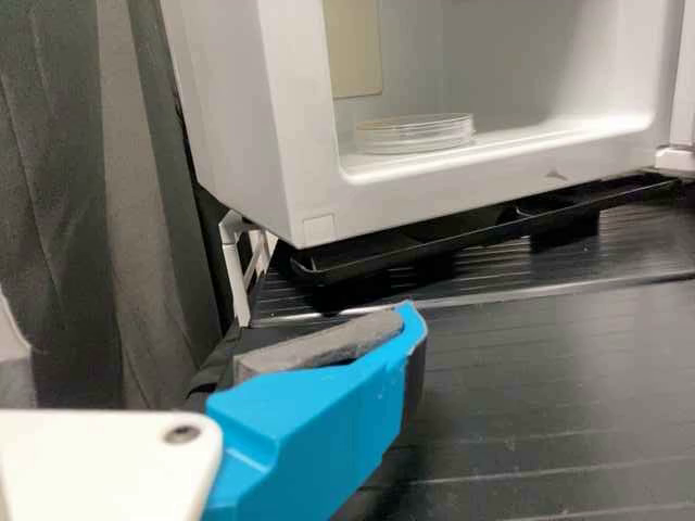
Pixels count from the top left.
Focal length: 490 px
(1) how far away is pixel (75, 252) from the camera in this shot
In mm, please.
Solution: I'd estimate 681 millimeters.
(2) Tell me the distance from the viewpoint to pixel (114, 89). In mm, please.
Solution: Looks like 671 millimeters.
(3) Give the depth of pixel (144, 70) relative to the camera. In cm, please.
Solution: Depth: 67.1 centimeters.
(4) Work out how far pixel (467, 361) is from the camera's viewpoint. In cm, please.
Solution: 21.7 centimeters, roughly.
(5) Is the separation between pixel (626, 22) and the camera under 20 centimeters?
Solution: No.
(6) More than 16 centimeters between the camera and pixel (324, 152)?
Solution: Yes.
